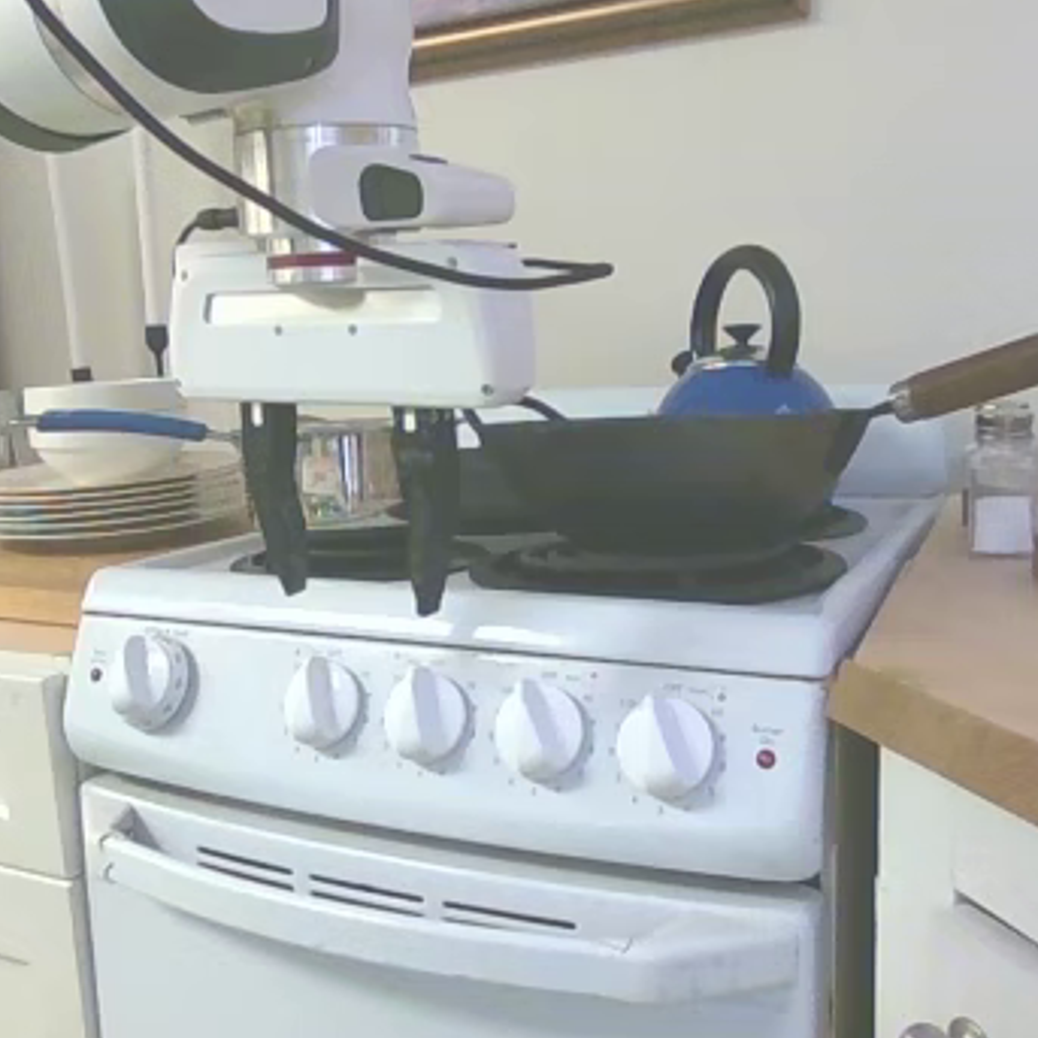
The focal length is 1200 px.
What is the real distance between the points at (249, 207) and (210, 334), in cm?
8.3
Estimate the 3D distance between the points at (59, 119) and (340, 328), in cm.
15.0
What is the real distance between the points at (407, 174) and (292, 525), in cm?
19.8
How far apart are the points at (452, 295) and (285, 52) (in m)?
0.119
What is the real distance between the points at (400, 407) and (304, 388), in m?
0.053
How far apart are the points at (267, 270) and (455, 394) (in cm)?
11.5
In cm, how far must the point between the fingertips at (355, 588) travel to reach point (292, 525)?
4.9
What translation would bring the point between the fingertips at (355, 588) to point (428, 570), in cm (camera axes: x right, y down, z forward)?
3.7, -1.1, -3.1
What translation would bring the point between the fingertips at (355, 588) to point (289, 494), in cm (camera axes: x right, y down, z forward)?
-3.5, -4.7, 1.3
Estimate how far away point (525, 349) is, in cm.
53.2
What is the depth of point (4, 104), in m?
0.522
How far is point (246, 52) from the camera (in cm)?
46.4
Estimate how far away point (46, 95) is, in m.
0.501
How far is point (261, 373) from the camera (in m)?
0.586
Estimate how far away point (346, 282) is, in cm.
55.3
